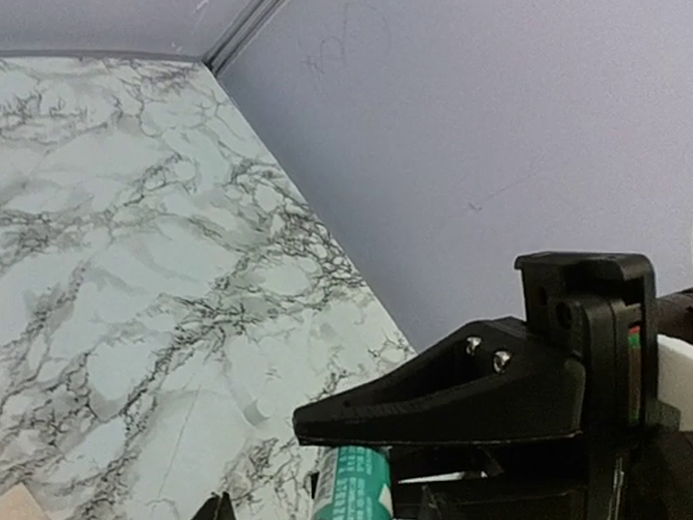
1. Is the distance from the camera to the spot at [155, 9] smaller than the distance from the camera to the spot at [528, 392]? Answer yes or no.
no
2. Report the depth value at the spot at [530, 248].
roughly 0.614 metres
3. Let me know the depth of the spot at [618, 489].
roughly 0.114 metres
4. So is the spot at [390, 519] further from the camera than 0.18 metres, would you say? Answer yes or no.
no
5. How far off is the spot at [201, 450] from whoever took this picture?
roughly 0.341 metres
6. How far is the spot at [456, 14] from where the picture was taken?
roughly 0.574 metres
